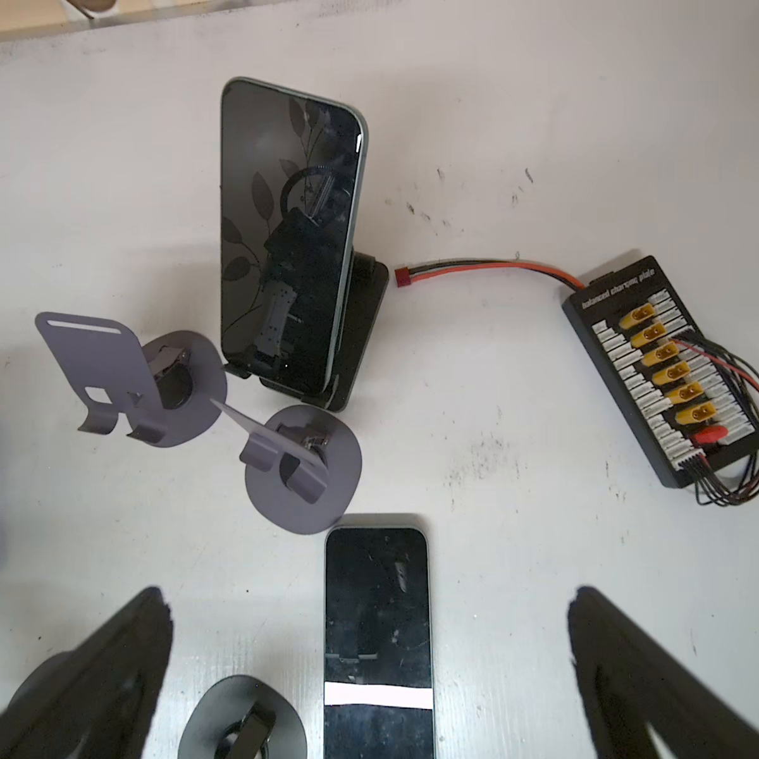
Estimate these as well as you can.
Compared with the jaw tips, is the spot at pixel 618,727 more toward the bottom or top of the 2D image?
Bottom.
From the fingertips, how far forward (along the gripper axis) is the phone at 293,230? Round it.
Approx. 16 cm.
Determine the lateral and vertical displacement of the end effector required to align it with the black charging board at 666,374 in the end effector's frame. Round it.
20 cm right and 4 cm down.
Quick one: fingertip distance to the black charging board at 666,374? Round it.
Approx. 28 cm.
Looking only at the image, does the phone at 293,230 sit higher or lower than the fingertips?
Higher.
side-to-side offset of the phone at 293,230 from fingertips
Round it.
4 cm left.
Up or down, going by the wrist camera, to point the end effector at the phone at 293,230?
Up.
